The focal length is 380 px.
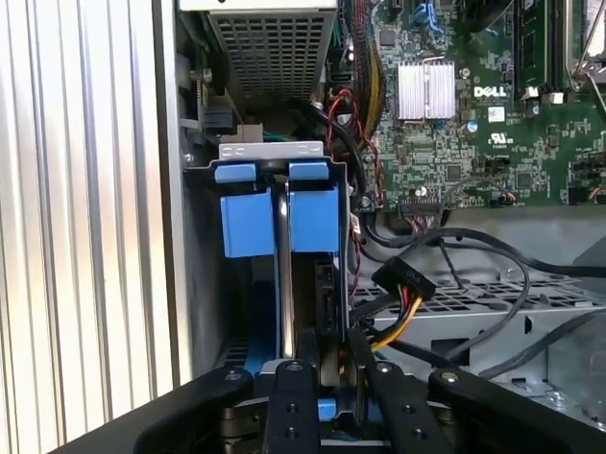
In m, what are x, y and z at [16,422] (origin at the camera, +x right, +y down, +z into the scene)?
(-0.243, 0.166, 0.317)

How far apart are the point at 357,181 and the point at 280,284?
4.43 inches

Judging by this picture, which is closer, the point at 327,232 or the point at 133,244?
the point at 327,232

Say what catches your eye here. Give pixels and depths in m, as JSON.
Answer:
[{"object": "disk", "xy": [283, 275], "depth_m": 0.172}, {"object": "black plug", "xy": [402, 283], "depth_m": 0.162}]

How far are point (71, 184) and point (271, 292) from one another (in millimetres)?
188

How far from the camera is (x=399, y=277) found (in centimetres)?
16.2

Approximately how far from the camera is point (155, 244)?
0.318m

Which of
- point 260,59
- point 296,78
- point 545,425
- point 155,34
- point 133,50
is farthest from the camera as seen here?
point 133,50

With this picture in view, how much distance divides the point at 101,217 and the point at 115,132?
71 mm

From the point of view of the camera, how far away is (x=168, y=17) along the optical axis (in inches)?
5.74

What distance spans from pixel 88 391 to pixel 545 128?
44.1 cm

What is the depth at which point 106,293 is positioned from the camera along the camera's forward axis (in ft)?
1.042

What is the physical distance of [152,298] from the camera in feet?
1.051

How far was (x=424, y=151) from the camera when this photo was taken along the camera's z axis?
303mm

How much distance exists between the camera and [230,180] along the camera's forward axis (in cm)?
15.9

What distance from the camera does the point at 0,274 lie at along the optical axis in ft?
1.019

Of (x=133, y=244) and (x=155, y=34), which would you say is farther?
(x=133, y=244)

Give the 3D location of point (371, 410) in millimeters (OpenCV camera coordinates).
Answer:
(18, 47, 97)
